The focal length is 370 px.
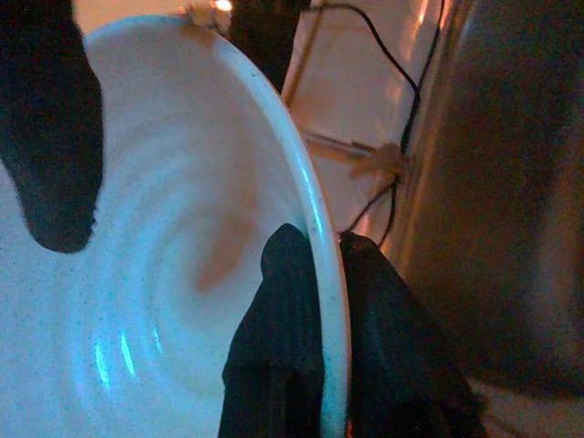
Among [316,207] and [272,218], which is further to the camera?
[272,218]

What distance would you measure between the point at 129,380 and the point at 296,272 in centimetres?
11.4

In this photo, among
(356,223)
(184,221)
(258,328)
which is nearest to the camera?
(258,328)

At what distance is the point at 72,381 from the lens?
0.484 ft

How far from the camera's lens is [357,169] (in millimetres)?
464

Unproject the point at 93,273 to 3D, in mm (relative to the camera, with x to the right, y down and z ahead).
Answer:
(-83, 23, 152)

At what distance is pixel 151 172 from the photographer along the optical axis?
0.434ft

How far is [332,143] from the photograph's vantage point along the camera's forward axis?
504mm

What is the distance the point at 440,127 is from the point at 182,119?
40.8cm

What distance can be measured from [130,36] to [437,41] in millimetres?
566

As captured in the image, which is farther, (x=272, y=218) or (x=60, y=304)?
(x=60, y=304)

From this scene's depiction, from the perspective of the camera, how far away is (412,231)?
16.90 inches

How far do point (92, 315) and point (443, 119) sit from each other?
43.5cm

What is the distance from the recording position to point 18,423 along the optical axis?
0.139 m

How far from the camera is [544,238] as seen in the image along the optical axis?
40.0 centimetres

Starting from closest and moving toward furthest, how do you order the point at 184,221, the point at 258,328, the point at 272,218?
the point at 258,328, the point at 272,218, the point at 184,221

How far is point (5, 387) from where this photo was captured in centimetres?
14.2

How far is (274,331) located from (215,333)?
76mm

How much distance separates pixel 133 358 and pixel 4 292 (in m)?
0.059

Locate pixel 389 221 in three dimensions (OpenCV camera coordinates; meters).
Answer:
(0.131, 0.004, 0.505)

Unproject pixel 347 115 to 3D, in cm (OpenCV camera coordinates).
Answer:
(8.2, -15.9, 56.9)

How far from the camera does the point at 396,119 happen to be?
0.561m
